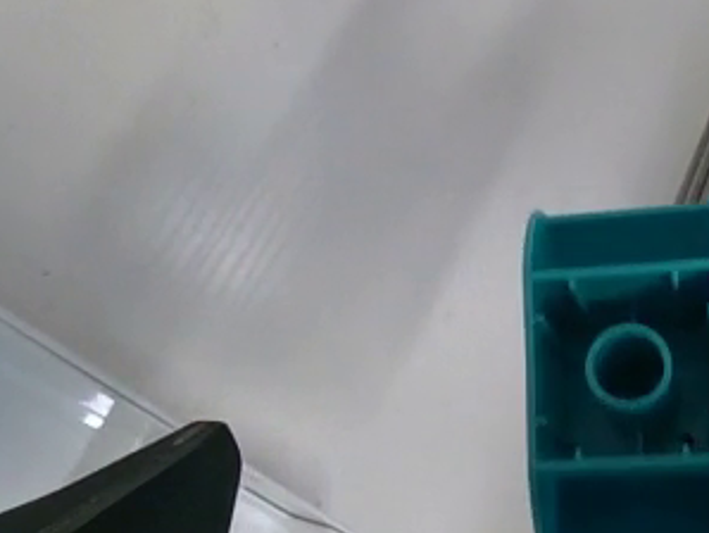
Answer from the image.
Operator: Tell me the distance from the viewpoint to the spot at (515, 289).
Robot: 43 centimeters.
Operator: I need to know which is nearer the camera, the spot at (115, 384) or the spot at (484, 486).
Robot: The spot at (115, 384).
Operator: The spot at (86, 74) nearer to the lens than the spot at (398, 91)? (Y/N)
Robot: Y.
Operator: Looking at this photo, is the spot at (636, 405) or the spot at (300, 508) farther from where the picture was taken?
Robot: The spot at (300, 508).
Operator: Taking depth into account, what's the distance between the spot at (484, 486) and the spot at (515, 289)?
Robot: 9 centimeters.
